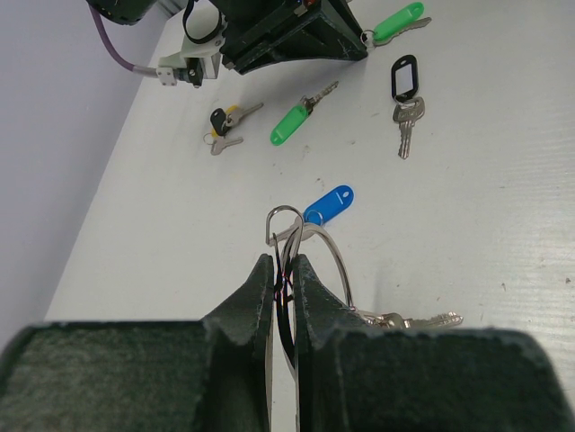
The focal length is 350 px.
Work out how far point (x=342, y=58) is from the camera's viewpoint. A rough figure will do. Write numbers in words. Thirteen inches.
Please tell me the depth of point (x=508, y=256) as seen from the camera. A rough figure will do. Write numbers in words. Eight inches.
How far from the camera would you say point (x=29, y=25) is? A rough figure will do. Write numbers in words. Twenty-three inches.
For this image, is the camera closer to point (x=340, y=242) or not, when compared with point (x=517, y=316)? (yes/no) No.
Find which of point (x=323, y=184) and point (x=199, y=266) lies farther from the camera. Point (x=199, y=266).
Find the distance between point (x=342, y=58) and point (x=340, y=242). A rough figure will do. Write numbers in words. Seven inches.
